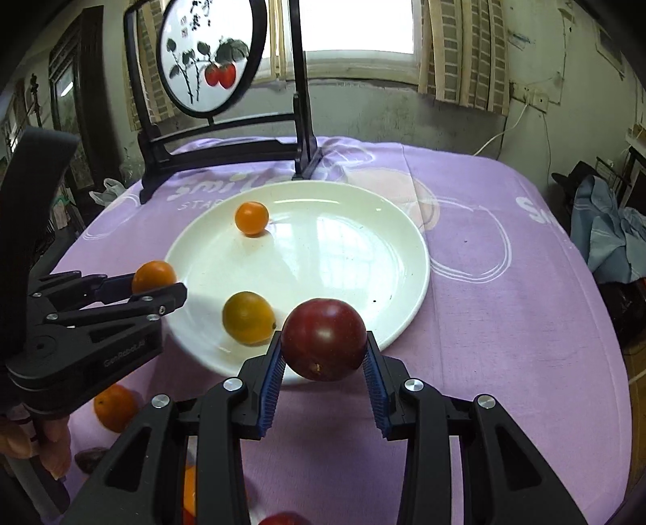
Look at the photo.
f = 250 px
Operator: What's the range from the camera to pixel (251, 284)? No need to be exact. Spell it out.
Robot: two hundred twenty-eight millimetres
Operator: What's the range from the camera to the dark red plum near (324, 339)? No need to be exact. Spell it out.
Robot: ninety-seven millimetres
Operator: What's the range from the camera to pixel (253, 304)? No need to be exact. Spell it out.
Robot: one hundred sixty-eight millimetres
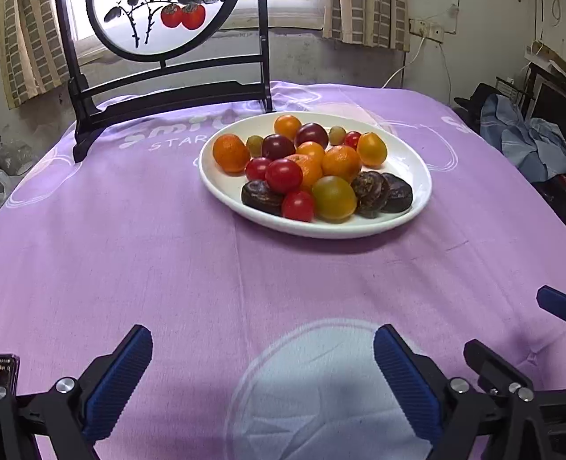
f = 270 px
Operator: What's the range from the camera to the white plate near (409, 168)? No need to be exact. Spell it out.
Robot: three hundred millimetres
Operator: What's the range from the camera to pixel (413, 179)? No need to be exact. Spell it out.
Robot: two hundred eighty-three millimetres
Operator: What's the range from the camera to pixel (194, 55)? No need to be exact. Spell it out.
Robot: eight hundred fifty-three millimetres
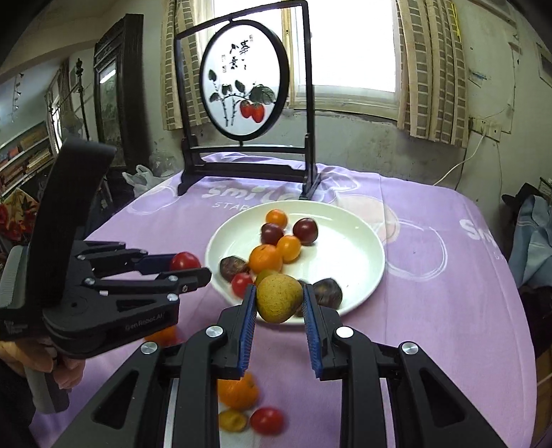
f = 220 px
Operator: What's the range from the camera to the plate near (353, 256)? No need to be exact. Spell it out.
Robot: three hundred ten millimetres
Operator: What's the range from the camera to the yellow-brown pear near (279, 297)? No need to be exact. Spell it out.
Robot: one hundred nine millimetres
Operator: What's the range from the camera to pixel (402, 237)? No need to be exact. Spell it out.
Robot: three hundred thirty-three millimetres
